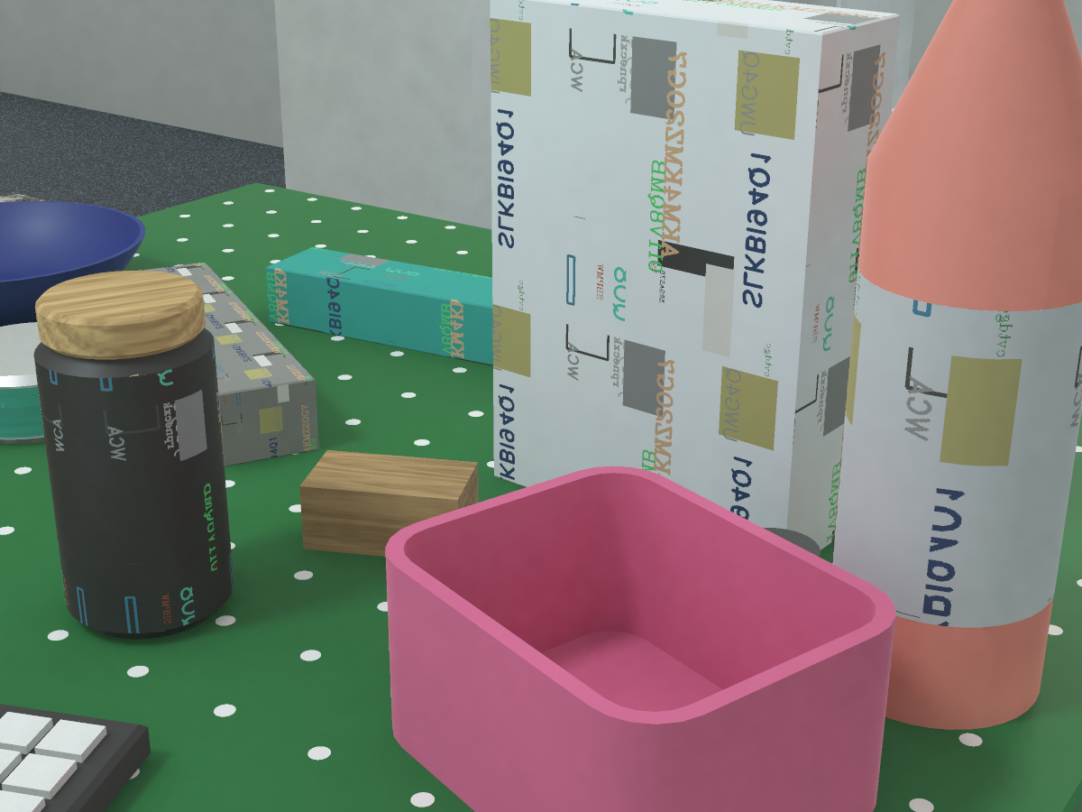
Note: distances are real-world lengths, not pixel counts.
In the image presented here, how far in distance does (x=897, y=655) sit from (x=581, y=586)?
0.12 metres

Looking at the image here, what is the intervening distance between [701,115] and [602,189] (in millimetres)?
58

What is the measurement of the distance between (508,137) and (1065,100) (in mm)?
253

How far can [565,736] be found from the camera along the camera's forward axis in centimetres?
43.0

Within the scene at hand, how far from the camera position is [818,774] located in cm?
45.5

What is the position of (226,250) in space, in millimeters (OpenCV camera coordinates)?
(-211, -104, 1039)

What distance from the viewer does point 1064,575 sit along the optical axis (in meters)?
0.63

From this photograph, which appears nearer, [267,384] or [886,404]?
[886,404]

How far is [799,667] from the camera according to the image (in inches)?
17.14

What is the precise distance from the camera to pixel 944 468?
49.1cm

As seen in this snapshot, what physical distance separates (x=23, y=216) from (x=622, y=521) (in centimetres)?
58.7

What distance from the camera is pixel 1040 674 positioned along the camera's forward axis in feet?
1.77

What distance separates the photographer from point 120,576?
0.56m

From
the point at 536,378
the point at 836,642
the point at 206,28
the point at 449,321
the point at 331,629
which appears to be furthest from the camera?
the point at 206,28

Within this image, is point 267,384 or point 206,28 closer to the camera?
point 267,384

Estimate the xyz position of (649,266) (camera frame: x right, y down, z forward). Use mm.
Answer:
(43, -56, 618)

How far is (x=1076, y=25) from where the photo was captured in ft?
10.29
